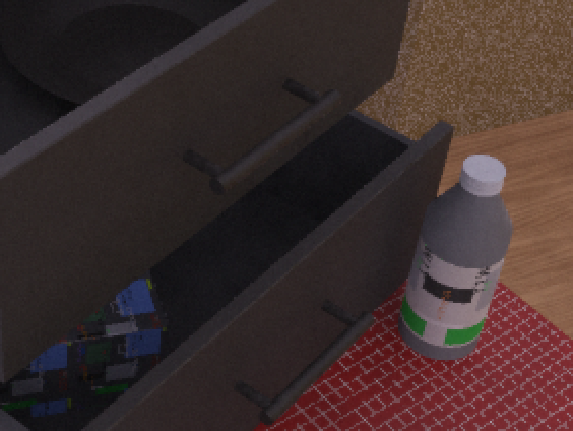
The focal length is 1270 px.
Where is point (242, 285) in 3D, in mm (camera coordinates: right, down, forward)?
(-34, 55, 990)

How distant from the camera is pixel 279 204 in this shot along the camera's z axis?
1066 mm

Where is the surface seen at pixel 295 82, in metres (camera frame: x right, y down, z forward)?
(0.006, -0.083, 0.795)

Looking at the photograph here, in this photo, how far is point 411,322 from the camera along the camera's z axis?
96.8cm

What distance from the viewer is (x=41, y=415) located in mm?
871

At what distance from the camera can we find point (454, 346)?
38.03 inches

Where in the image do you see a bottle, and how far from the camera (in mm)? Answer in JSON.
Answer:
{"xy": [458, 263], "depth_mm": 909}

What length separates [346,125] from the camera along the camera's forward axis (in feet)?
3.226

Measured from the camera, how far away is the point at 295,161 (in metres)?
1.038

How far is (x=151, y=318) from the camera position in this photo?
85.5cm

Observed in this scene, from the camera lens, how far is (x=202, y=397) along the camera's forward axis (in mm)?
780
